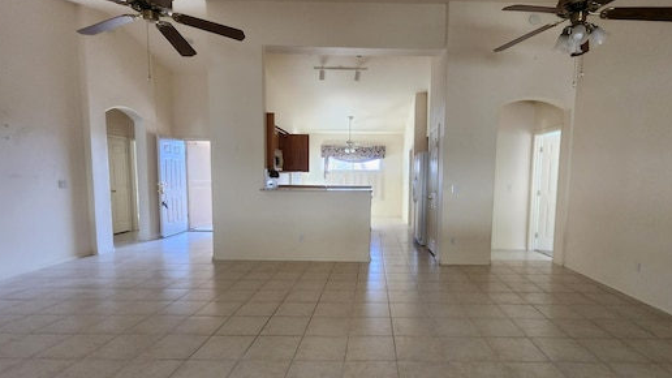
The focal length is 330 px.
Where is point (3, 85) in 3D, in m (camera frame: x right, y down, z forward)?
(-3.78, -1.17, 4.27)

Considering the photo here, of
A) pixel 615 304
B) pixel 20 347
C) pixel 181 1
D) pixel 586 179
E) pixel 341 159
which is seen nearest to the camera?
pixel 20 347

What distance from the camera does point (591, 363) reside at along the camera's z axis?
201 centimetres

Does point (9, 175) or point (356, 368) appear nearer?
point (356, 368)

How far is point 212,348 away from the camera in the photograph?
239cm

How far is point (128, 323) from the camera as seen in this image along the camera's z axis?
2840mm

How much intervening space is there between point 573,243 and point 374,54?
3.73 meters

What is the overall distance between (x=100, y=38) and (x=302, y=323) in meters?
5.38

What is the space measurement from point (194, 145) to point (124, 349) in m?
6.18

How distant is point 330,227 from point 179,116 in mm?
4492

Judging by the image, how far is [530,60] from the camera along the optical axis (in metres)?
4.33

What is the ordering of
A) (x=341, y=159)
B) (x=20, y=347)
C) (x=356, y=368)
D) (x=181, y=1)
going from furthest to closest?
1. (x=341, y=159)
2. (x=181, y=1)
3. (x=20, y=347)
4. (x=356, y=368)

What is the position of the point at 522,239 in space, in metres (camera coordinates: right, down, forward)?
(3.29, 0.88, 5.54)

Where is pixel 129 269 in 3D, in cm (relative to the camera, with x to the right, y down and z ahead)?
(-267, 106, 458)

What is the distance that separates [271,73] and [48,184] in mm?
3871

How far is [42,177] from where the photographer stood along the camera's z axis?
15.5 feet

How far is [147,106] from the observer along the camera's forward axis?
6.54 m

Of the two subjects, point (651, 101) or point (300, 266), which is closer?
point (651, 101)

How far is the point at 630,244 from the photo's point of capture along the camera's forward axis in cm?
320

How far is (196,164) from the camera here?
8039 mm

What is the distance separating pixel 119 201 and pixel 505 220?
787 cm

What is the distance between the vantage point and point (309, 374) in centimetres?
202
